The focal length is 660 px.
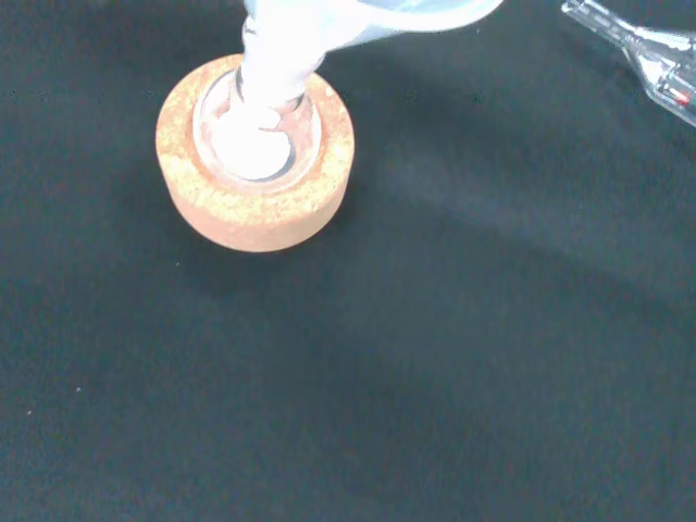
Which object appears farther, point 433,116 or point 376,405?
point 433,116

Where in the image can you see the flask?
(256, 132)

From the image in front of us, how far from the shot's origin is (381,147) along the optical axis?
1.004 feet

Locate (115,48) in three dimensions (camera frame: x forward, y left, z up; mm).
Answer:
(305, 107, 97)

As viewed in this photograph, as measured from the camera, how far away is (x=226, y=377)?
10.40 inches

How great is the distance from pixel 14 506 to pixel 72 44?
0.20 meters

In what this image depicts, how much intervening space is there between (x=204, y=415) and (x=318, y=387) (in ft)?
0.15

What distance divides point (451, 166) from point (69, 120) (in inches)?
6.71

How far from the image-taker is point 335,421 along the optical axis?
264 mm

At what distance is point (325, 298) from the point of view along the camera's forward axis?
28.0 cm

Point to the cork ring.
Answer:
(256,163)

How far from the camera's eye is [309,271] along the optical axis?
11.12 inches

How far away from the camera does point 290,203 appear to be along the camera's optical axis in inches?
10.28

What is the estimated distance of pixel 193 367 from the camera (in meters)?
0.26

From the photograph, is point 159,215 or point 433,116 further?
point 433,116

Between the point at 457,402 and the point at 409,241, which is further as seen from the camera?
the point at 409,241

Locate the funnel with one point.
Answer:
[359,14]

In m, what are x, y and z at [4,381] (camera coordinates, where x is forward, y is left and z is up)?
(0.253, 0.131, -0.045)

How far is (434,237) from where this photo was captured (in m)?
0.29

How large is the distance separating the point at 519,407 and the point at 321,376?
8.3cm
